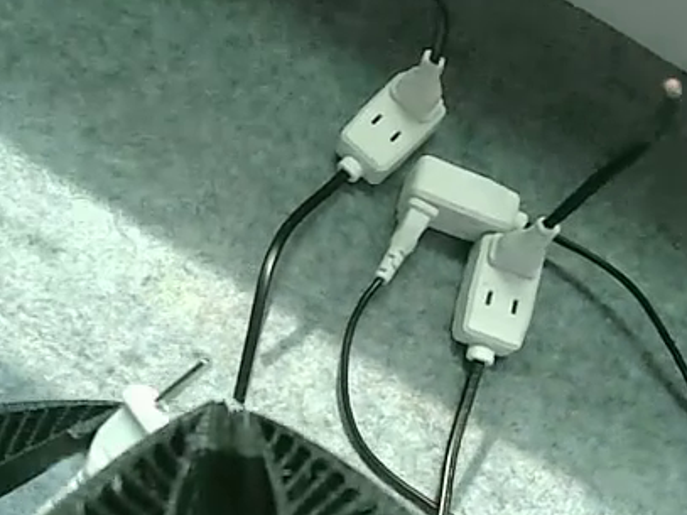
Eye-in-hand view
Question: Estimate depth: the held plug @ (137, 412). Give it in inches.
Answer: It's 6.8 inches away.

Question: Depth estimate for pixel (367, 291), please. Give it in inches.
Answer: Roughly 13.0 inches.

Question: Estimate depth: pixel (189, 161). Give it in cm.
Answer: About 34.6 centimeters.

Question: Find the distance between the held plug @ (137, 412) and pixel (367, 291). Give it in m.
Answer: About 0.170 meters, straight-line.

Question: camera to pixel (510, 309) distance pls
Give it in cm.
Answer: Its depth is about 33.6 centimeters.

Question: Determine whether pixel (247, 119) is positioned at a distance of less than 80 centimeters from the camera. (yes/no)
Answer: Yes.

